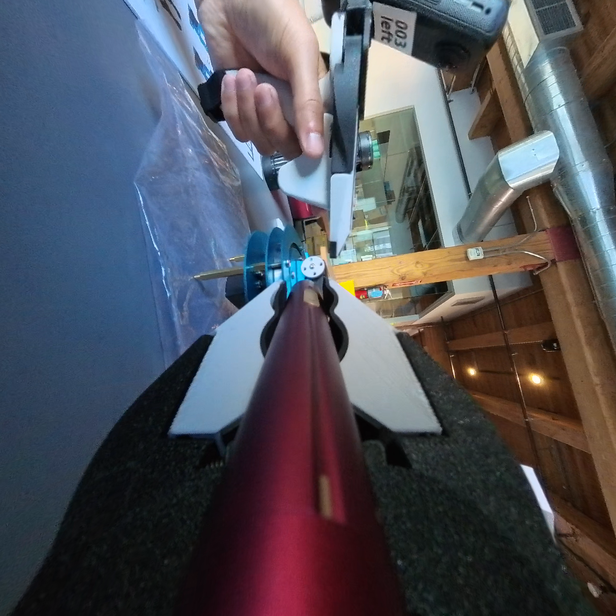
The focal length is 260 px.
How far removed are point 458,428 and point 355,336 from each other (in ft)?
0.13

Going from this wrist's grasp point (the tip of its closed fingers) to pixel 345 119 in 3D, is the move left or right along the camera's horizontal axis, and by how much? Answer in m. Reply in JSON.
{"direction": "right", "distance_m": 0.025}

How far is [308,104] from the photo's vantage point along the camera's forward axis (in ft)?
0.56

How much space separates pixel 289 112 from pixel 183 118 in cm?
9.1

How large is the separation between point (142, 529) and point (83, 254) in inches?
4.84

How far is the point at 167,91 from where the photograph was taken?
198mm

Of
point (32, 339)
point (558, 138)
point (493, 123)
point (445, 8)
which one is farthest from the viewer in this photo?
point (493, 123)

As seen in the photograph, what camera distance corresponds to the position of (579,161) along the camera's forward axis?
2112mm

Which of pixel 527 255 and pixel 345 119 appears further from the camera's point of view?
pixel 527 255

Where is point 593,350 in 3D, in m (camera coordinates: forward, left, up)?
(2.221, -2.450, -0.363)

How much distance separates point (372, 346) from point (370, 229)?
483.6cm

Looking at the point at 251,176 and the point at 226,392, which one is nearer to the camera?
the point at 226,392

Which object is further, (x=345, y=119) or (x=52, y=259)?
(x=345, y=119)

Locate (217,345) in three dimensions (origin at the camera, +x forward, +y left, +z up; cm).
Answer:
(8.9, 3.1, -1.3)

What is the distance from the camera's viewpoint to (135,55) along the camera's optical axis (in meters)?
0.17

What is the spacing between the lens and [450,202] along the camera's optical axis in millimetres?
4224

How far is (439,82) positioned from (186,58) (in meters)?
6.35

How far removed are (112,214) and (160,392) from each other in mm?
116

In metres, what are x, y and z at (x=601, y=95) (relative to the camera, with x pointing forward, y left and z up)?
(2.444, -2.772, 2.010)

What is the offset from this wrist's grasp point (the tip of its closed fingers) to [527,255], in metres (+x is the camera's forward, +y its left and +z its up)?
(2.326, -2.104, 0.488)

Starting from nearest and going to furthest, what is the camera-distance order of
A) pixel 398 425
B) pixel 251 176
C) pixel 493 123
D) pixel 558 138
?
pixel 398 425 → pixel 251 176 → pixel 558 138 → pixel 493 123

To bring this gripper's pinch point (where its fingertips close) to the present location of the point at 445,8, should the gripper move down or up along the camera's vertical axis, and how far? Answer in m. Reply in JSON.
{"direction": "up", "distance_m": 0.167}

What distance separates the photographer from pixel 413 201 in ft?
15.81

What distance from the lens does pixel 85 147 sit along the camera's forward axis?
0.417 feet

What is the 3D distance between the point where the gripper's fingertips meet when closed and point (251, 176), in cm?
29.0

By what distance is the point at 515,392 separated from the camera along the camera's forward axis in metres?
4.54

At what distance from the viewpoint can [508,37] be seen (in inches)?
101.81
